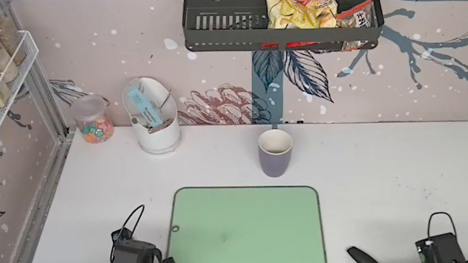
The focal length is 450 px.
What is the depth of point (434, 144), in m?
1.181
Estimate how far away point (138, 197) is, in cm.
108.4
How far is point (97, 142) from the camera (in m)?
1.197
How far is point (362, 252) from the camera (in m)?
0.965
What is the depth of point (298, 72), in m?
1.174
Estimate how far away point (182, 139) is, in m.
1.189
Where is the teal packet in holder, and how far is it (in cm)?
(150, 113), 106.0 cm
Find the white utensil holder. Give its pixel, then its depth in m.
(151, 106), 1.062 m
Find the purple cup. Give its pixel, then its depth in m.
(275, 144), 1.124 m
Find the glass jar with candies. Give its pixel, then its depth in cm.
(94, 116), 114.1 cm
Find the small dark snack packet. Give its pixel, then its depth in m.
(364, 15), 0.876 m
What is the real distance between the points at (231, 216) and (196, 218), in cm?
8.1
